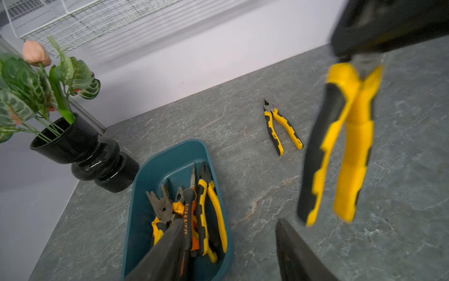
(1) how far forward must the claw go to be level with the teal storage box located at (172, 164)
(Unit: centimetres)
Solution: 24.7 centimetres
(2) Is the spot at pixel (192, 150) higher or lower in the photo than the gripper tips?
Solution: higher
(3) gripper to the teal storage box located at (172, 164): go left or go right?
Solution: left
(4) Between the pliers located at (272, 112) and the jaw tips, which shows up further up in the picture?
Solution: the pliers located at (272, 112)
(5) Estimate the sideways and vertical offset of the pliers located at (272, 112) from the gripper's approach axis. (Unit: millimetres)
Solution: 115 millimetres right, 38 millimetres down
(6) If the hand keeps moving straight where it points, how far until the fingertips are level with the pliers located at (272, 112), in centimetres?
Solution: 32.1 centimetres
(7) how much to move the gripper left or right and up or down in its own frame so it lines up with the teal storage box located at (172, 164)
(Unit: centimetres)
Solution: 12.9 centimetres left, 13.3 centimetres down
